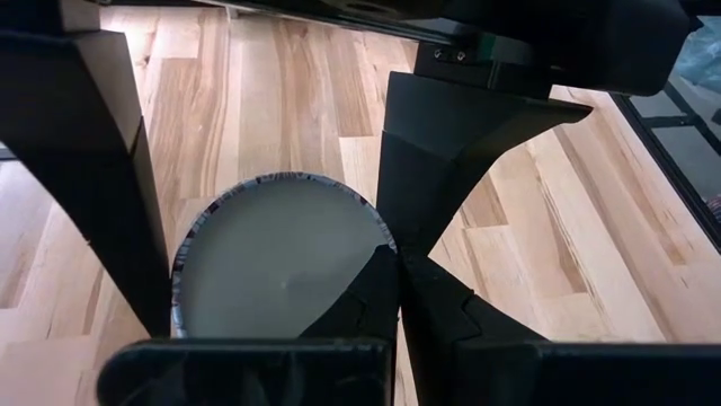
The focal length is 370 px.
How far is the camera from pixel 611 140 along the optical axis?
37.5 cm

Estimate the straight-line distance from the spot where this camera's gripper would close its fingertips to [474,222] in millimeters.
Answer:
213

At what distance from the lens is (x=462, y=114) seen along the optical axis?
0.097 meters

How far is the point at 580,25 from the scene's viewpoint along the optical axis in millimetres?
83

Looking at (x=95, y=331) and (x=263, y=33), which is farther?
(x=263, y=33)

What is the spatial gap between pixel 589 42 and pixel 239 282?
10.5 centimetres

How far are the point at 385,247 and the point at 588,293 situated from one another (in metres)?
0.253

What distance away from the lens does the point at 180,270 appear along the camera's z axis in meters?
0.095

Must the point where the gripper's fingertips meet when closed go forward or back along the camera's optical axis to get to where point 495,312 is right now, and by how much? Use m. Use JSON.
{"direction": "back", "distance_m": 0.042}

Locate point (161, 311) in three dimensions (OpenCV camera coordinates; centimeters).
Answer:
(-4.9, 2.6, 8.8)

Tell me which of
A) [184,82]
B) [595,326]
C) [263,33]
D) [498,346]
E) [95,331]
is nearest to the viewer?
[498,346]

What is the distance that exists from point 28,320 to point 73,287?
0.029 meters

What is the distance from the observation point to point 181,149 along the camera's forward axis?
30.9 centimetres

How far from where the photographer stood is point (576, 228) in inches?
12.34

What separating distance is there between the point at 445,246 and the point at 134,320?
0.740 feet

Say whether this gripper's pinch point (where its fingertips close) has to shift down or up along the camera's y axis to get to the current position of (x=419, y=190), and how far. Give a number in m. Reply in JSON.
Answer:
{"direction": "up", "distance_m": 0.024}

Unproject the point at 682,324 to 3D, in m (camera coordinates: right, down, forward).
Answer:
(0.246, 0.091, 0.278)

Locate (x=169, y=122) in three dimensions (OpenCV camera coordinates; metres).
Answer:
(-0.172, -0.074, 0.322)

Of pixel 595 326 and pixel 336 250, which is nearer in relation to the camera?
pixel 336 250

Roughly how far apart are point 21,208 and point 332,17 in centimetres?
30.9

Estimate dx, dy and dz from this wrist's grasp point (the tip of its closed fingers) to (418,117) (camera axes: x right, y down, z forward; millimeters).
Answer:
(7, -46, 1)

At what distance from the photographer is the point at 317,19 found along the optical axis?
3.22 inches

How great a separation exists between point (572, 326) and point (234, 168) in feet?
0.956

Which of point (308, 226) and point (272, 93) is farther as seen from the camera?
point (272, 93)

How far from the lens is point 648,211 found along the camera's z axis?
0.332 meters

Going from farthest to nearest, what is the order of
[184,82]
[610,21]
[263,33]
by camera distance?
[263,33]
[184,82]
[610,21]

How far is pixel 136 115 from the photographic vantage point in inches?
3.35
